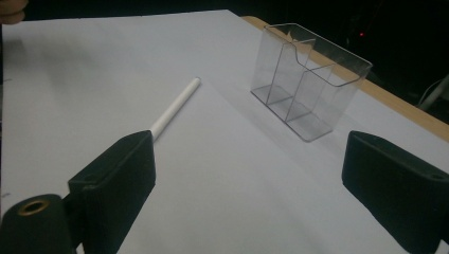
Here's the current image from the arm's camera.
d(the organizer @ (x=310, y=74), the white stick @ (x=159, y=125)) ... 0.182 m
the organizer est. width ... 0.130 m
